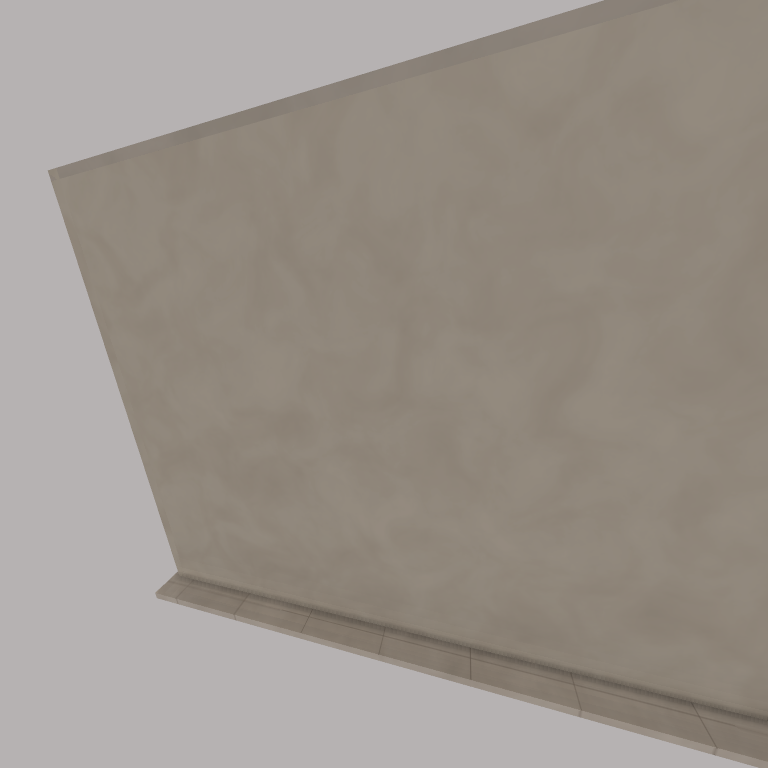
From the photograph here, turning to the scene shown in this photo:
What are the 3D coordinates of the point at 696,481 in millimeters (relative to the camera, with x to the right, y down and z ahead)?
(1195, 373, 1092)

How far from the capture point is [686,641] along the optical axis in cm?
127.6

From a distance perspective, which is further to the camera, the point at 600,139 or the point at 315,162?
the point at 315,162

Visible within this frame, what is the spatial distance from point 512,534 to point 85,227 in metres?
2.709

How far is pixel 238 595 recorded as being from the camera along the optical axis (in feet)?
6.619

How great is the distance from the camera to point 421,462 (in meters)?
1.382

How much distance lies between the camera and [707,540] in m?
1.139

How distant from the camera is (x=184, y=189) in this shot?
132.2 centimetres

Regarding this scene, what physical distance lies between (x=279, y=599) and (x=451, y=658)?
3.789 feet

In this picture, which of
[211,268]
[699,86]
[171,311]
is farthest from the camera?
[171,311]

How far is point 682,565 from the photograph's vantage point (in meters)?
1.191

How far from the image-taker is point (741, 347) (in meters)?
0.950

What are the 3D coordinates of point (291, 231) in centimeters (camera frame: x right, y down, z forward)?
(-40.2, -66.3, 124.3)

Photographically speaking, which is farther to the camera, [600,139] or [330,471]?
[330,471]

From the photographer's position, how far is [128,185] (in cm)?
139.4

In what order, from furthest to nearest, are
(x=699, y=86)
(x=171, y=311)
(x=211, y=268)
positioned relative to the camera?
1. (x=171, y=311)
2. (x=211, y=268)
3. (x=699, y=86)

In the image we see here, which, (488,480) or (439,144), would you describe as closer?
(439,144)

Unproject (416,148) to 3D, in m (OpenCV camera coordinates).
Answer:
(0.118, -0.856, 1.039)

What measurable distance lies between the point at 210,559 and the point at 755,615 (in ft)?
9.550

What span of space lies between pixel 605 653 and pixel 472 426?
1335 millimetres

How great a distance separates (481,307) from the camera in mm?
1125

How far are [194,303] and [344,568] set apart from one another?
1.712 metres

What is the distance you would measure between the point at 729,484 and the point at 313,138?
205.9 centimetres
